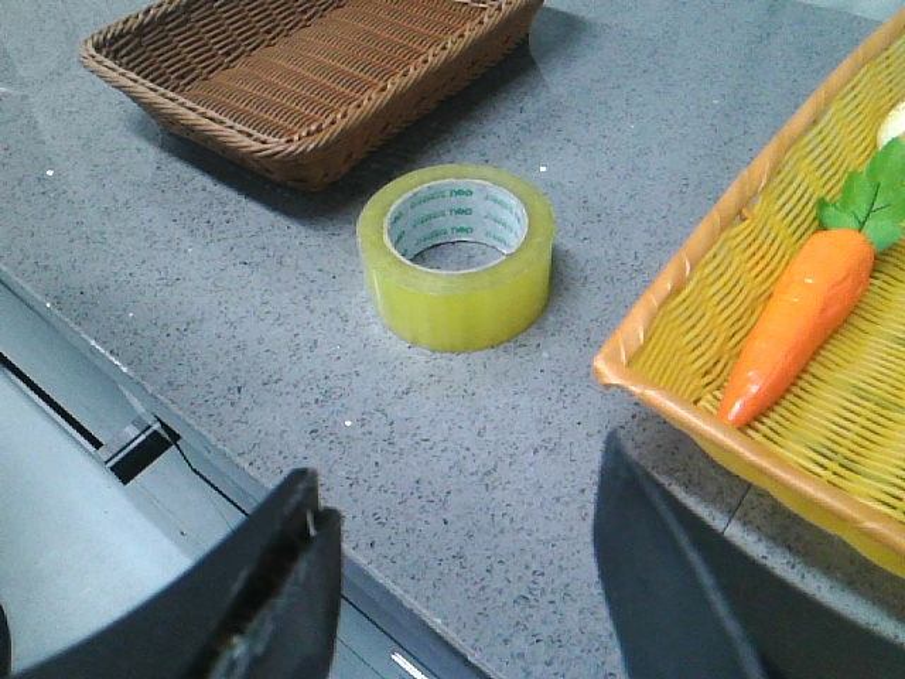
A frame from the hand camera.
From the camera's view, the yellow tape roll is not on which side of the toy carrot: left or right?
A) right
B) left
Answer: A)
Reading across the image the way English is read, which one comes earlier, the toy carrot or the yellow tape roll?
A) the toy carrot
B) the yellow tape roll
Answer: B)
